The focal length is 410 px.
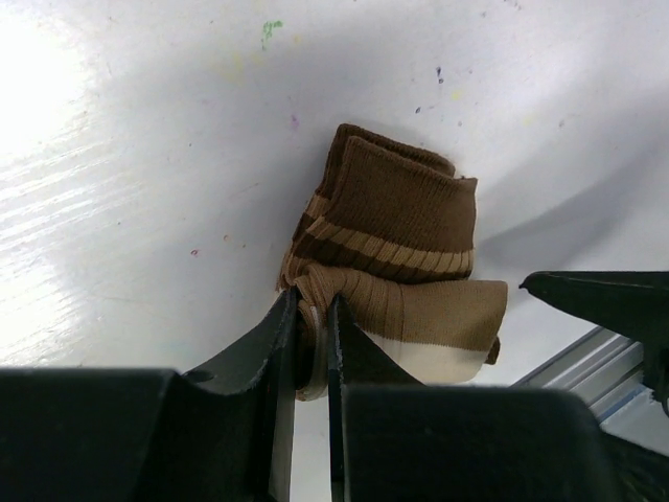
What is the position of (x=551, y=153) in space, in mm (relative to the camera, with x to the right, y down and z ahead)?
(106, -49, 197)

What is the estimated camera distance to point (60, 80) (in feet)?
0.380

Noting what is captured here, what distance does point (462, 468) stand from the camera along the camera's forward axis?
29 mm

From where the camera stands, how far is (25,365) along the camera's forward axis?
0.442 ft

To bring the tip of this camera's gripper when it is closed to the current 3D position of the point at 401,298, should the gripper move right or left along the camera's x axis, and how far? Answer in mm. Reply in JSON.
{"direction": "right", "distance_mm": 31}

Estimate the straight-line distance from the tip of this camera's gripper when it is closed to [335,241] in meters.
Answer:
0.024

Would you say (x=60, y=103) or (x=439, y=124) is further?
(x=439, y=124)

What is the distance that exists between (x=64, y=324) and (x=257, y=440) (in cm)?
10.5

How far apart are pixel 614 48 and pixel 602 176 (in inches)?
2.44

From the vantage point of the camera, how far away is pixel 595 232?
9.00 inches

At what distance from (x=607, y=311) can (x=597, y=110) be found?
11.1 centimetres

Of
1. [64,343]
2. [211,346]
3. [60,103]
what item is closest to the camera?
[60,103]

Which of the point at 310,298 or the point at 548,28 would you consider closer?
the point at 310,298

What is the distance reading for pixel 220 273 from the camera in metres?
0.151

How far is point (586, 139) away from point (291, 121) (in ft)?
0.507

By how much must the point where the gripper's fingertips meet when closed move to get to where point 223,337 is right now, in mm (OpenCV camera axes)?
(-37, 15, 10)

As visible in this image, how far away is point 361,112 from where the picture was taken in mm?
154

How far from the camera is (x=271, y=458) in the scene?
3.04 inches

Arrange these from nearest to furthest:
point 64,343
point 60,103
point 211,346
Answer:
1. point 60,103
2. point 64,343
3. point 211,346

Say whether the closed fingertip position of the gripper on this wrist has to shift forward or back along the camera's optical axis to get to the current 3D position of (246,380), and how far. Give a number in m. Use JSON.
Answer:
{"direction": "back", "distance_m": 0.077}

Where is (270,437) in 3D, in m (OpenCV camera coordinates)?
(-0.012, 0.034, 0.076)

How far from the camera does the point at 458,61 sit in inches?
6.41

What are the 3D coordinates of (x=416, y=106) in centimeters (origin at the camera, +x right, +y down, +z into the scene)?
(3.3, -5.8, 16.2)

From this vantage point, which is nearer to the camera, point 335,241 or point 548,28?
point 335,241

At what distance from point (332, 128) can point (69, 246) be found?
0.319 ft

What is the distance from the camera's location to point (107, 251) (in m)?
0.134

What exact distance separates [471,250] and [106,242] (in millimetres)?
136
